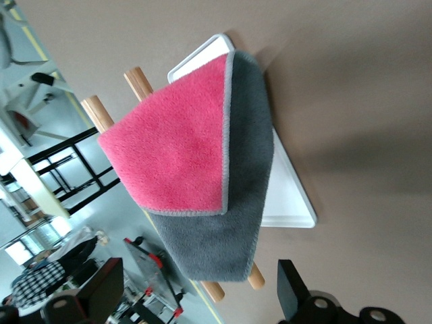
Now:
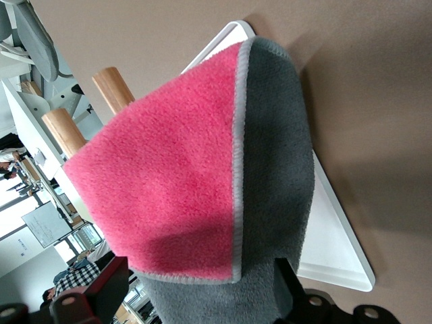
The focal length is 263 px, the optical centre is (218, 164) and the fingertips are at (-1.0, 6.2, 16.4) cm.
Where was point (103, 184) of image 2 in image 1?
[132, 149]
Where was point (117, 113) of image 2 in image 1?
[144, 98]
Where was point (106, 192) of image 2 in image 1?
[133, 154]
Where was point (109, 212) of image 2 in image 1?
[134, 169]
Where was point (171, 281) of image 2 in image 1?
[180, 215]
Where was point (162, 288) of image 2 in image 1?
[171, 224]
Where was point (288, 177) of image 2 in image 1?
[256, 144]
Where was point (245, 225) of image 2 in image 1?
[229, 174]
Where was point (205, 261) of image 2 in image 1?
[204, 198]
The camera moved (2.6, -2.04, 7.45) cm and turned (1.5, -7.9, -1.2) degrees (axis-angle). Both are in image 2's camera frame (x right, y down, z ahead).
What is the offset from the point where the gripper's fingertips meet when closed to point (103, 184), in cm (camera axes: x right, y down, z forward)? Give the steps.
Match in image 1: (132, 149)
Lens distortion: small
Without the rotation = (132, 149) rotated by (-1.5, 7.9, 1.2) degrees = (171, 155)
Shift in x = 171 - 103 = 68 px
Pixels from centre = 171 - 218 = -47 px
Depth = (focal length × move right - pixels from centre × move ahead) / shift = (263 × 2.6 - (-47) × 7.45) / 68 = (683.8 - (-350.15)) / 68 = 1033.95 / 68 = 15.2 cm
Right of the camera = (x - centre x) × depth / focal length = (103 - 218) × 15.2 / 263 = -6.6 cm
Down from the camera = (y - centre y) × depth / focal length = (184 - 164) × 15.2 / 263 = 1.2 cm
Offset = (right, down, depth) - fingertips = (-6.6, 1.2, 15.2) - (-1.0, 6.2, 16.4) = (-5.6, -5.0, -1.2) cm
Between the fingers? no
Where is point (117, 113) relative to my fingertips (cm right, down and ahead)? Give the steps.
Match in image 1: (144, 98)
Lens distortion: small
Without the rotation = (144, 98) rotated by (-1.5, 7.9, 1.2) degrees = (183, 106)
Shift in x = 183 - 117 = 66 px
Pixels from centre = 183 - 218 = -35 px
Depth = (focal length × move right - pixels from centre × move ahead) / shift = (263 × 2.6 - (-35) × 7.45) / 66 = (683.8 - (-260.75)) / 66 = 944.55 / 66 = 14.3 cm
Right of the camera = (x - centre x) × depth / focal length = (117 - 218) × 14.3 / 263 = -5.5 cm
Down from the camera = (y - centre y) × depth / focal length = (113 - 164) × 14.3 / 263 = -2.8 cm
Offset = (right, down, depth) - fingertips = (-5.5, -2.8, 14.3) - (-1.0, 6.2, 16.4) = (-4.5, -9.0, -2.1) cm
Between the fingers? no
